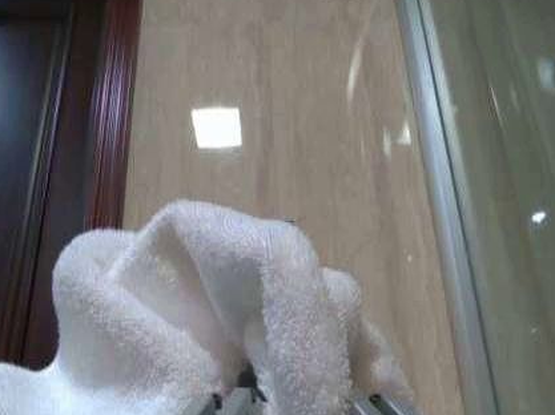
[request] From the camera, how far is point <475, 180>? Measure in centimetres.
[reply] Around 60.9 centimetres
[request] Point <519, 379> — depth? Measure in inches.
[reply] Around 19.9 inches
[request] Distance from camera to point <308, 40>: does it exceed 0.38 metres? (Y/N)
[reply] Y
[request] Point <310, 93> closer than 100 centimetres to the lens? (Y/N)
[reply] Y
